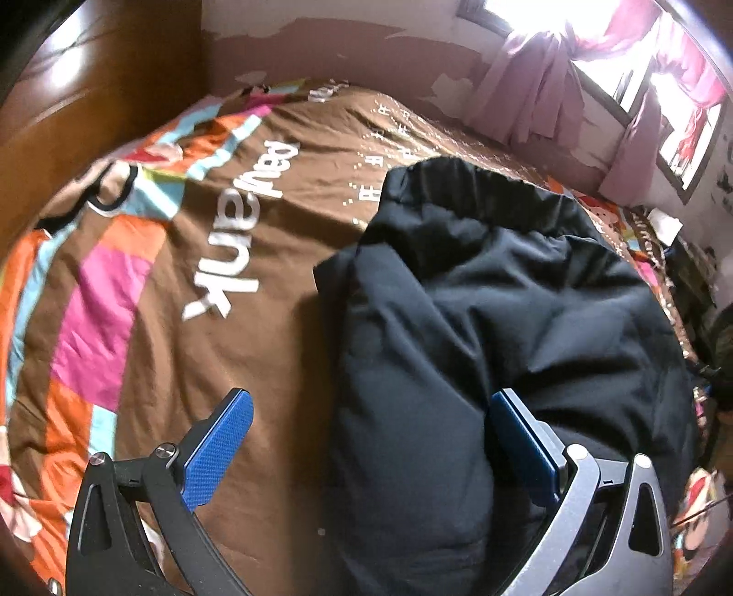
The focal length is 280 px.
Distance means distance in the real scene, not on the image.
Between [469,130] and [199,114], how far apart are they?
0.82m

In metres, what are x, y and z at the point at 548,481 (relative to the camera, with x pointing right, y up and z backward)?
(0.052, -0.050, -0.055)

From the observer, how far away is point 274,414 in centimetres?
16.4

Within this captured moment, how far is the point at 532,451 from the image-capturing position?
2.71 inches

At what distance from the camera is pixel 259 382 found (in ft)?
0.58

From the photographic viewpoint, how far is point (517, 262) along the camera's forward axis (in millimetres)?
137

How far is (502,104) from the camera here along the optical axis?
660mm

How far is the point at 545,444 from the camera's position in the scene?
66 millimetres

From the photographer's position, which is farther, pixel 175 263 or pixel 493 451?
pixel 175 263

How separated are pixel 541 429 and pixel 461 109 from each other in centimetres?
106.5

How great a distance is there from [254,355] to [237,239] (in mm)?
130

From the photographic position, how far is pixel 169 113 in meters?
0.49

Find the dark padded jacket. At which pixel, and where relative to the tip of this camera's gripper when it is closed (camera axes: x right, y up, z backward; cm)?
(481, 321), offset (5.2, 2.8, 1.2)

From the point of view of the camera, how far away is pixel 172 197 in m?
0.24

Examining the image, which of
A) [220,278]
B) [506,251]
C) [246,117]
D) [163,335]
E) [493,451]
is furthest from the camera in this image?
[246,117]

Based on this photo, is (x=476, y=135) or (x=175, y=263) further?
(x=476, y=135)

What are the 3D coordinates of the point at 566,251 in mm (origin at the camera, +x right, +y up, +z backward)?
(124, 35, -138)

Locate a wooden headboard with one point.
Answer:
(91, 105)

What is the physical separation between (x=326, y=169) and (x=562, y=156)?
104.2 cm
